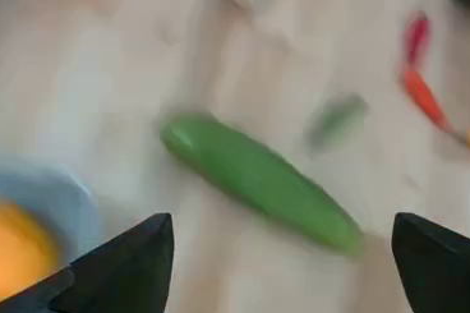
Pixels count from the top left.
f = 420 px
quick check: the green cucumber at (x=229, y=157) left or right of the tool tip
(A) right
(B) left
B
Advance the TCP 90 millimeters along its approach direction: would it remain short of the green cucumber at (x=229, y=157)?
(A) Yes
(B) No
A
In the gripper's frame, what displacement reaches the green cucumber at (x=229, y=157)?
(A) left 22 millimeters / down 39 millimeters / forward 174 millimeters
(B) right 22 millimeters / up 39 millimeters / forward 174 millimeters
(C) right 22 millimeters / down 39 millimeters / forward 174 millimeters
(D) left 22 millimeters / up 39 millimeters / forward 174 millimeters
A
